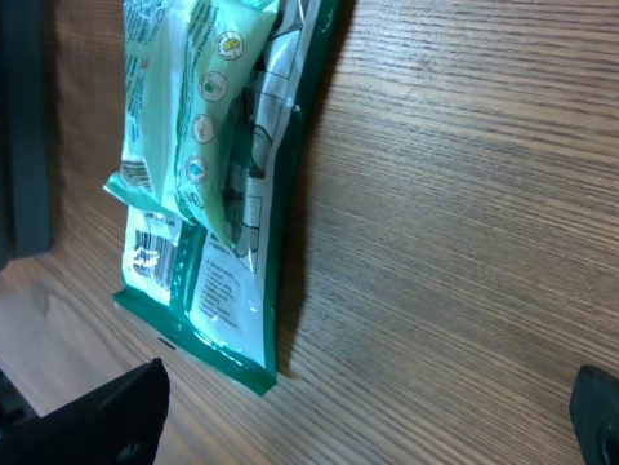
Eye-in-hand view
Question: From the camera's view, does the package located at (195, 39) add to the count of things on the gripper's right side?
Answer: no

Question: If paint floods the photo upward from the bottom, does the package located at (195, 39) stay clear of it longer than the green packet located at (200, 284)?
Answer: yes

